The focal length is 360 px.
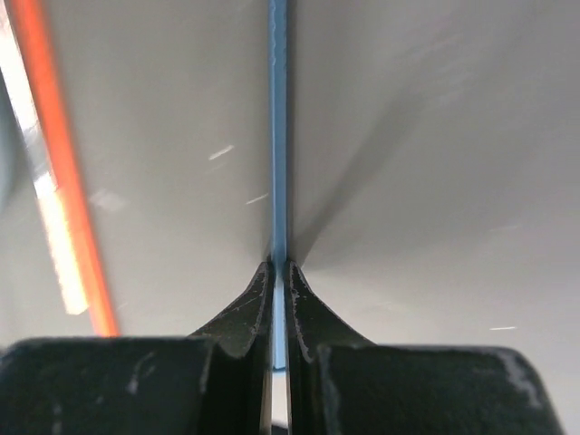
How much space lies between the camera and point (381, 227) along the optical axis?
0.424 ft

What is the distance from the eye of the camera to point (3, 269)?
0.170 m

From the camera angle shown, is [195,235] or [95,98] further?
[195,235]

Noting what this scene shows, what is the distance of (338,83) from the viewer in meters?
0.096

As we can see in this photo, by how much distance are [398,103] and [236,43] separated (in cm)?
4.6

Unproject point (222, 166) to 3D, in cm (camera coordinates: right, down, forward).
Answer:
(-2.2, -1.8, 11.8)

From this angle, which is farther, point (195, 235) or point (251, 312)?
point (195, 235)

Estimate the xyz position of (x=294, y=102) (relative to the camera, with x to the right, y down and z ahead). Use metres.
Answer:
(0.001, -0.033, 0.100)

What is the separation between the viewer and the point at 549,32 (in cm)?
8.2

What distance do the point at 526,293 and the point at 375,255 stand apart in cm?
6.7

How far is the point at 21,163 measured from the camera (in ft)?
0.407

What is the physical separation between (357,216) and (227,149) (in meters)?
0.050

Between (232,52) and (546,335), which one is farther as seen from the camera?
(546,335)

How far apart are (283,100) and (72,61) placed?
0.196 ft

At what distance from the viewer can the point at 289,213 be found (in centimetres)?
12.9

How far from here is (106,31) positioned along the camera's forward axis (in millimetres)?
92

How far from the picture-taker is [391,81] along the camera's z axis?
94 mm
